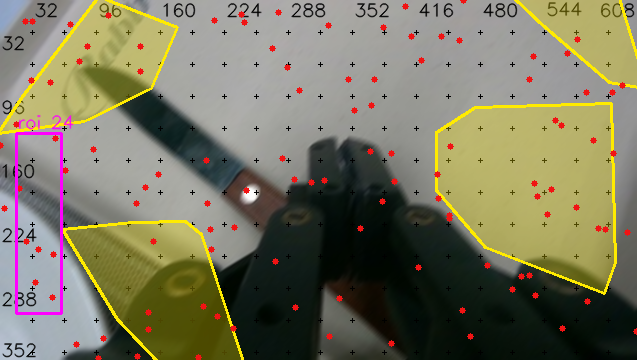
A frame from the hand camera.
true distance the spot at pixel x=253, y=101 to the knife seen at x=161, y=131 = 40mm
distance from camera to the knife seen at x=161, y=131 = 133mm
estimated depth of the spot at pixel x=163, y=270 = 63mm
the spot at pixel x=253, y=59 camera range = 137mm
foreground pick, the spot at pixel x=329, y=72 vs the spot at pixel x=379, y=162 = the spot at pixel x=379, y=162
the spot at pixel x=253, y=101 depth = 131mm
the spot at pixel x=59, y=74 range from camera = 159mm
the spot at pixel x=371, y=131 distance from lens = 117mm
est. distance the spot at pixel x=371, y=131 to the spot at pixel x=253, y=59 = 61mm
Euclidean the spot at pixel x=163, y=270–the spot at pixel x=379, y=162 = 59mm
